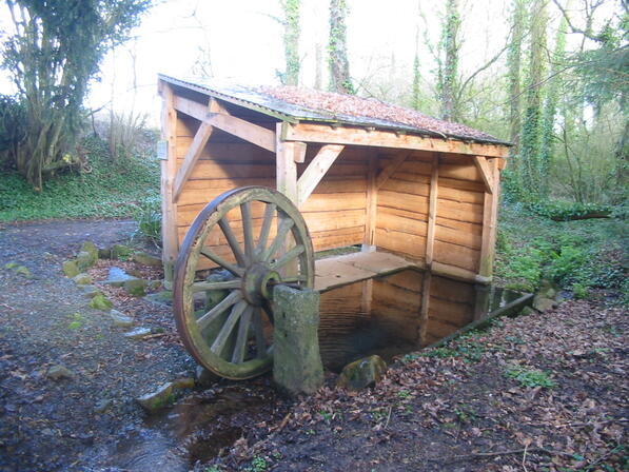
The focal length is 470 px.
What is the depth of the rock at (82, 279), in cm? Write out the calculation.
Edges: (72, 278), (91, 278)
Physical size ≈ 24.6 cm
Size in the image = 91 - 72 = 19 px
Distance = focal length · physical size / size in the image = 470 · 24.6 / 19 = 608.5 cm
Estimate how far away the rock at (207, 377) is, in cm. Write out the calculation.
Edges: (196, 368), (217, 382)
Physical size ≈ 23.0 cm
Size in the image = √((217 - 196)² + (382 - 368)²) = 25 px
Distance = focal length · physical size / size in the image = 470 · 23.0 / 25 = 432.4 cm
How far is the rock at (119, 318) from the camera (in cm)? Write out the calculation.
Edges: (109, 313), (132, 325)
Physical size ≈ 28.5 cm
Size in the image = √((132 - 109)² + (325 - 313)²) = 26 px
Distance = focal length · physical size / size in the image = 470 · 28.5 / 26 = 515.2 cm
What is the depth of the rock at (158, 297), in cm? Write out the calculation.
Edges: (143, 297), (172, 302)
Physical size ≈ 38.6 cm
Size in the image = √((172 - 143)² + (302 - 297)²) = 29 px
Distance = focal length · physical size / size in the image = 470 · 38.6 / 29 = 625.6 cm
